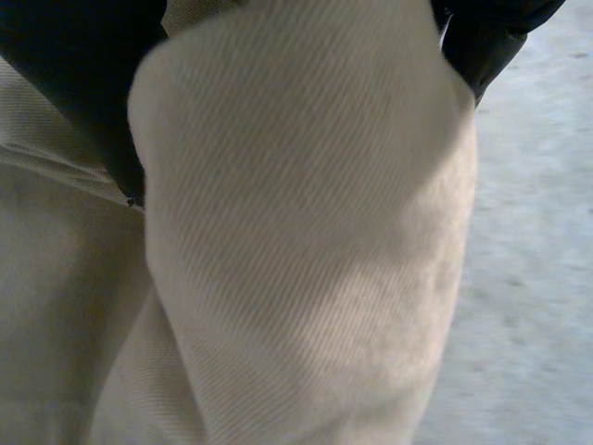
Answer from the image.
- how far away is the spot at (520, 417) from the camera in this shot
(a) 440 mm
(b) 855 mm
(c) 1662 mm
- a
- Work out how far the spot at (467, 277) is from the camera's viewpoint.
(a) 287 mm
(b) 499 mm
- b
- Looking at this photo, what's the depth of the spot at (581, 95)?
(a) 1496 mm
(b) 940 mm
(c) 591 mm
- c
